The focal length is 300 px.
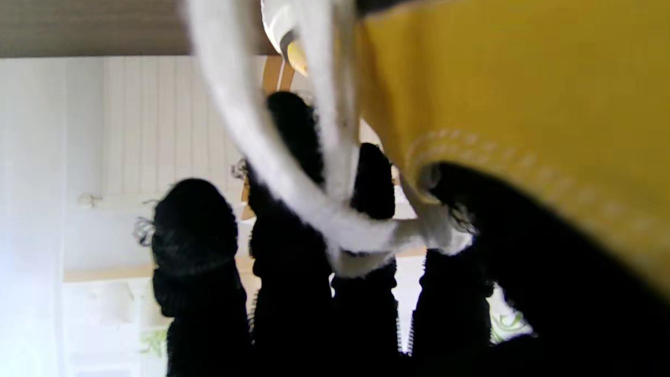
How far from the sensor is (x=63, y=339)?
21.7 cm

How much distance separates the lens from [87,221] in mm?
226

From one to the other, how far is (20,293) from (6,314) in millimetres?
18

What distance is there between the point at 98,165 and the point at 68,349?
14.1 centimetres

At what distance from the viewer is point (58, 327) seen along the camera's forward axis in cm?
21.7

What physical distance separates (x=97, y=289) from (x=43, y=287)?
0.122 feet

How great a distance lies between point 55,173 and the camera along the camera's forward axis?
0.224m

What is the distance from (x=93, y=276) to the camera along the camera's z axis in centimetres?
22.4

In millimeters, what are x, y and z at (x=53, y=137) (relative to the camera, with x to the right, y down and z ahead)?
(-219, -40, 226)

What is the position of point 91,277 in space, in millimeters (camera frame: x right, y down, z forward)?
(-188, 69, 224)

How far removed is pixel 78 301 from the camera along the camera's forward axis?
0.221 meters

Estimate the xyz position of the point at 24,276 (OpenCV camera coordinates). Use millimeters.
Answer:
(-233, 66, 215)

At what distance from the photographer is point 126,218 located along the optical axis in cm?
23.2

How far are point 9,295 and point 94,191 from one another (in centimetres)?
9.6

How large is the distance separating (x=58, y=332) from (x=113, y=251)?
0.070 meters

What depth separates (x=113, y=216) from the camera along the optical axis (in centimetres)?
23.0

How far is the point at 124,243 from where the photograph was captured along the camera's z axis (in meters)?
0.231

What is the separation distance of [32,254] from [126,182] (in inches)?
3.32
